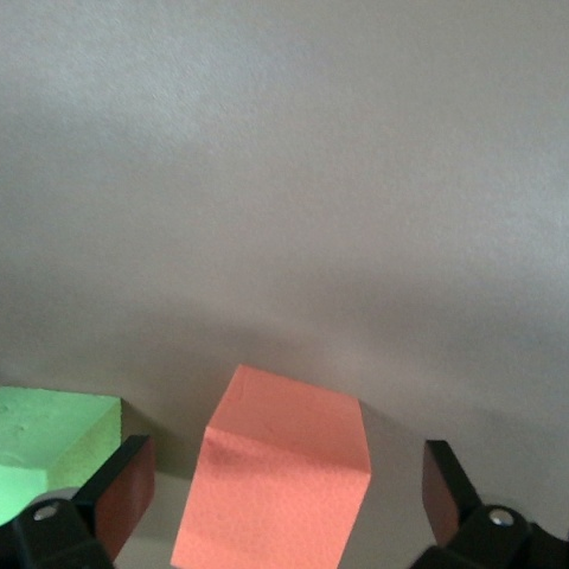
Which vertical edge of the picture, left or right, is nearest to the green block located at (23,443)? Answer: left
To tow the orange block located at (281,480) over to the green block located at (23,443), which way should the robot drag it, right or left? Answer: left
